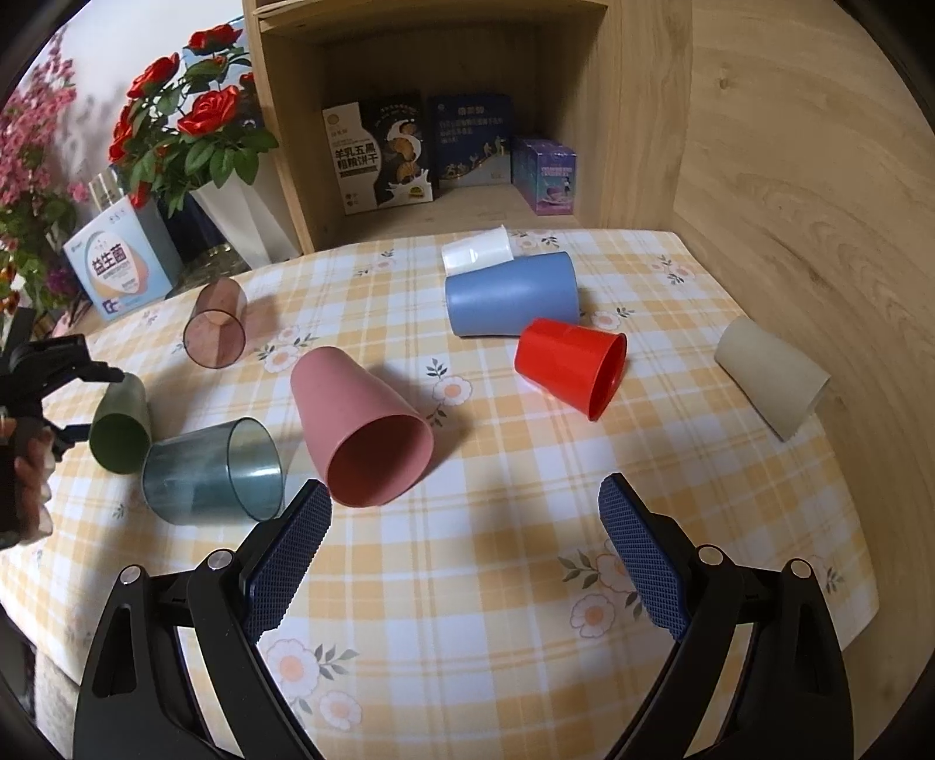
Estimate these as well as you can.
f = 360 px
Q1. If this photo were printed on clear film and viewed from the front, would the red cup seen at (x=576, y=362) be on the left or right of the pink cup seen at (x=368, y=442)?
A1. Right.

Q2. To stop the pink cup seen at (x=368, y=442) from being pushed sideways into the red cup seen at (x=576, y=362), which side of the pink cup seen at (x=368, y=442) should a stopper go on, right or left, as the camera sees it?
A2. Right.

